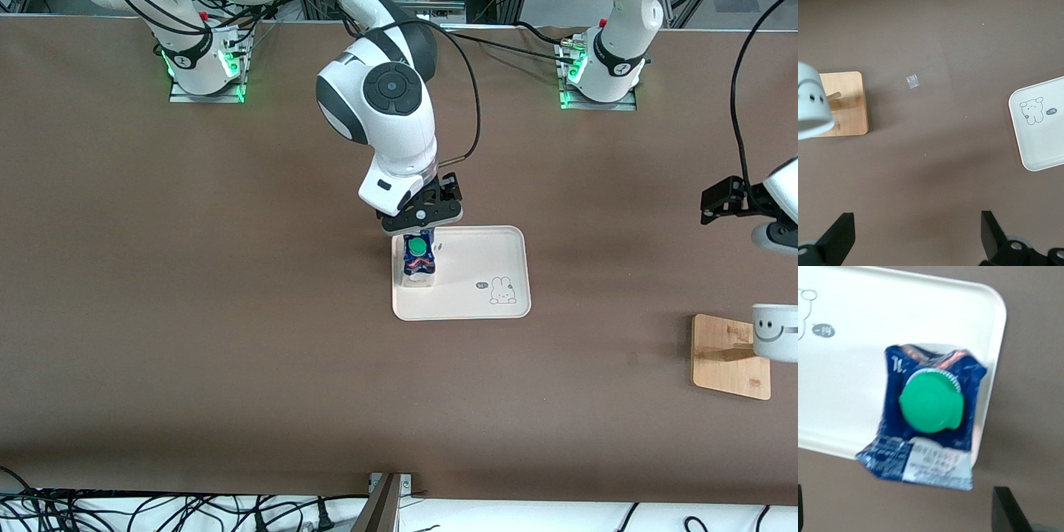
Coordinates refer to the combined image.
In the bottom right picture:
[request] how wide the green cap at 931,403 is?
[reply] about 33 mm
